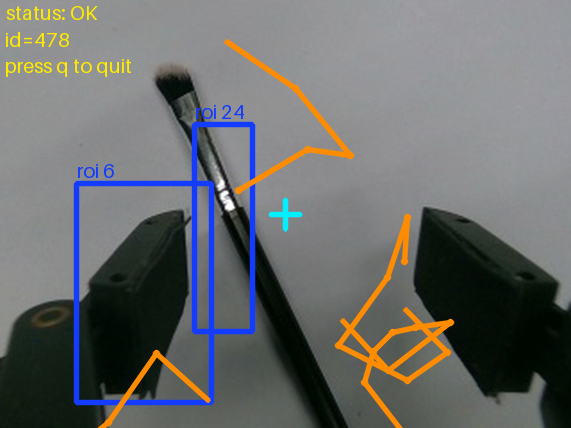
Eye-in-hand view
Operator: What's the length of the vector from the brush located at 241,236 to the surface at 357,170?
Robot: 4.3 centimetres
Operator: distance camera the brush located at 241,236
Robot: 12.4 centimetres
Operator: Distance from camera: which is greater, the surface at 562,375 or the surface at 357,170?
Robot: The surface at 357,170
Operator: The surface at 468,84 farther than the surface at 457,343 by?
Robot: 4.6 centimetres
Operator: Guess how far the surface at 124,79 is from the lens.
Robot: 12.9 centimetres
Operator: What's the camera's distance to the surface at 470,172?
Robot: 12.7 centimetres
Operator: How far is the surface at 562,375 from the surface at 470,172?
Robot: 7.5 centimetres
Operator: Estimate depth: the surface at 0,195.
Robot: 12.4 centimetres
